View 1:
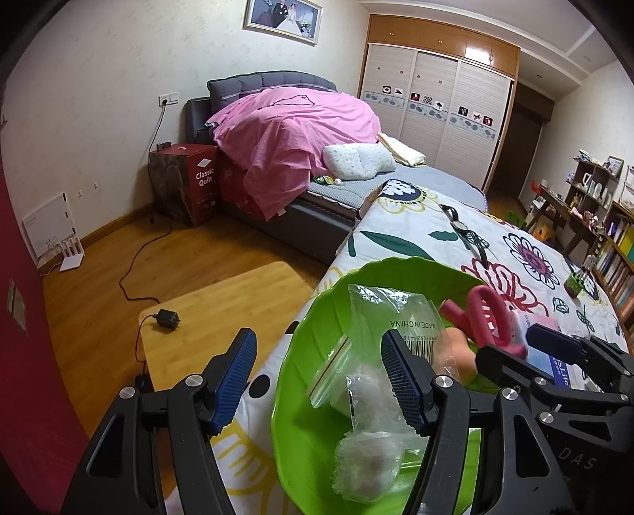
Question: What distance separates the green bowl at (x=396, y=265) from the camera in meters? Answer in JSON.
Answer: {"result_m": 0.22}

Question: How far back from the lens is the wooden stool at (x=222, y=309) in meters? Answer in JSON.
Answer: {"result_m": 0.72}

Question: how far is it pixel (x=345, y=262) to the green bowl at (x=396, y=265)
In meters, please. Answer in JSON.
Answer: {"result_m": 0.07}

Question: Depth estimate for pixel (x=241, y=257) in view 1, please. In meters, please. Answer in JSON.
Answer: {"result_m": 1.35}

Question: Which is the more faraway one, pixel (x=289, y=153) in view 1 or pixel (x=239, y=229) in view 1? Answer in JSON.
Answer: {"result": "pixel (x=239, y=229) in view 1"}

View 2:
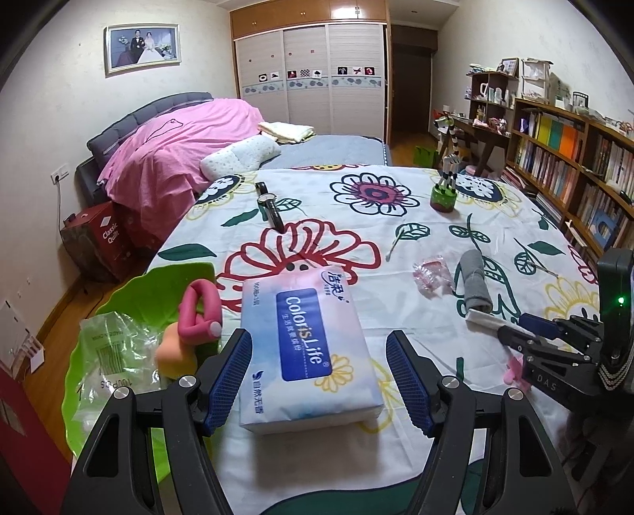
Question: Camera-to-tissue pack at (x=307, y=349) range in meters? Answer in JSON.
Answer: {"result_m": 0.15}

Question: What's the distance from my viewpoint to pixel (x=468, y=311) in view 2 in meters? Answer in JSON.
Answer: {"result_m": 0.21}

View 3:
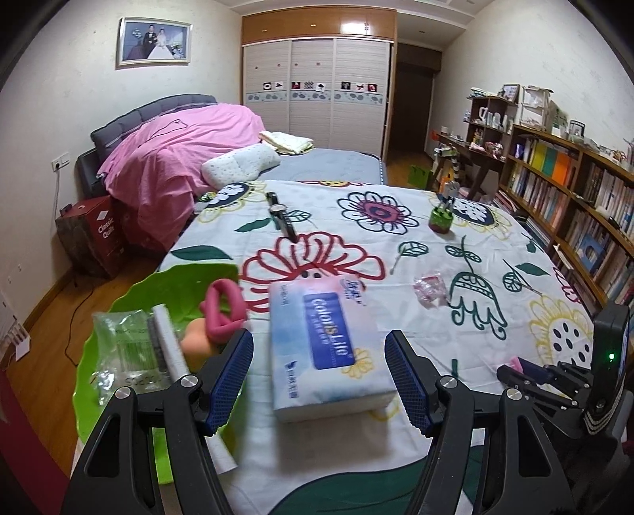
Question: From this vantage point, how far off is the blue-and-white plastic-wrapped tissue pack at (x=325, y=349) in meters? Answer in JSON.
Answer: {"result_m": 0.17}

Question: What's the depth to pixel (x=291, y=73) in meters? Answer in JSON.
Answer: {"result_m": 2.79}

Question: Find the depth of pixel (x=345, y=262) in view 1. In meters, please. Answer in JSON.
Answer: {"result_m": 0.28}

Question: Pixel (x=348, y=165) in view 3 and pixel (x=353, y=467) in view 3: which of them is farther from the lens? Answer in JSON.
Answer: {"result": "pixel (x=348, y=165) in view 3"}

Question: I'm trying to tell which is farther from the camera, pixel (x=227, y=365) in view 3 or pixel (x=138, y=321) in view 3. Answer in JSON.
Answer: {"result": "pixel (x=138, y=321) in view 3"}

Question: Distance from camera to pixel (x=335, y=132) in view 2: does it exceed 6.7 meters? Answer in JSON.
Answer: {"result": false}

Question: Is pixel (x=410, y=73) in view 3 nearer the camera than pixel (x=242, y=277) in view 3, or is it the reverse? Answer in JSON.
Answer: {"result": "pixel (x=242, y=277) in view 3"}

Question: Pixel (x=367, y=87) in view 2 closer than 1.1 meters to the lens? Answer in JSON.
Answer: {"result": false}

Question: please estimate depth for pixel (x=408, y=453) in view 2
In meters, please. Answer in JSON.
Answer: {"result_m": 0.13}

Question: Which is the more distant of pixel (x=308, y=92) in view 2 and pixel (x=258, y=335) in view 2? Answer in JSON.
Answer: {"result": "pixel (x=308, y=92) in view 2"}

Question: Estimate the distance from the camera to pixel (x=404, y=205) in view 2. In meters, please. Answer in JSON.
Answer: {"result_m": 0.37}

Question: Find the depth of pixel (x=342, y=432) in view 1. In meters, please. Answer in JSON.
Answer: {"result_m": 0.13}

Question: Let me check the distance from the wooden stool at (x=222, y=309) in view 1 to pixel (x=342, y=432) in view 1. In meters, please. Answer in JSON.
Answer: {"result_m": 0.67}

